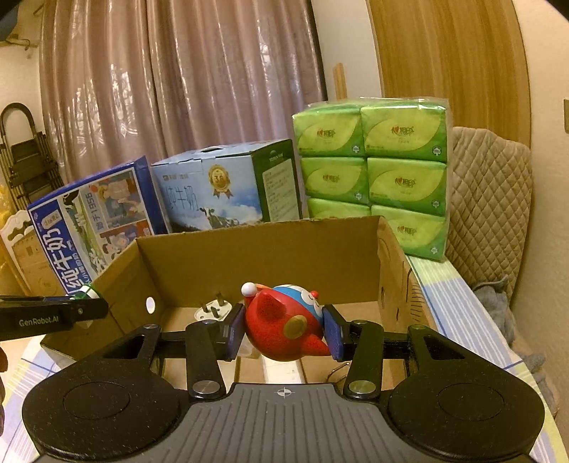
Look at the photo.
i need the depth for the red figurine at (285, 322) ~4.6 in
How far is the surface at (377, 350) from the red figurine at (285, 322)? ~2.0 in
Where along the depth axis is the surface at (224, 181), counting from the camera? ~15.8 in
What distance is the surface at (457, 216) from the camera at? ~19.9 in
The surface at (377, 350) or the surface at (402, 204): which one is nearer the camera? The surface at (377, 350)
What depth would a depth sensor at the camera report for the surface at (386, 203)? ~15.9 in
